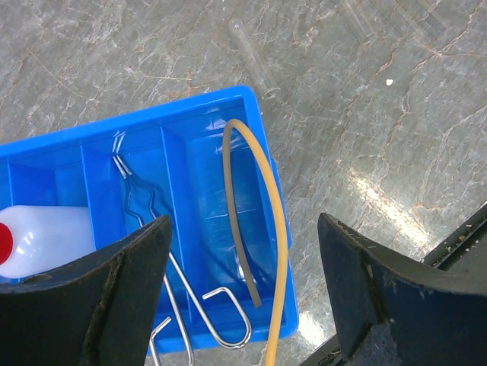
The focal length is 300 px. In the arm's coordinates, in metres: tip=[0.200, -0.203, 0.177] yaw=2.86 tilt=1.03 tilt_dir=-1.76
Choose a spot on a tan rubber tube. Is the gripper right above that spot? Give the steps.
Tan rubber tube: pixel (233, 123)
Going straight down, the gripper lands at: (263, 223)
Gap right in the image: about -0.024 m
Gap up in the image: about 0.082 m
Image right, in the arm's axes = (cos(yaw), sin(yaw)) = (cos(2.86), sin(2.86)) = (-0.961, 0.278)
Image up, in the arm's axes = (-sin(yaw), cos(yaw)) = (-0.278, -0.961)
Move = gap right * image right + gap up * image up = -0.024 * (-0.961, 0.278) + 0.082 * (-0.278, -0.961) = (0.000, -0.085) m
Target = tip + move = (0.200, -0.203) + (0.000, -0.085) = (0.200, -0.288) m
Length of the move = sqrt(0.000^2 + (-0.085)^2) = 0.085 m
Lined up (within 0.02 m)? 0.085 >= 0.02, so no
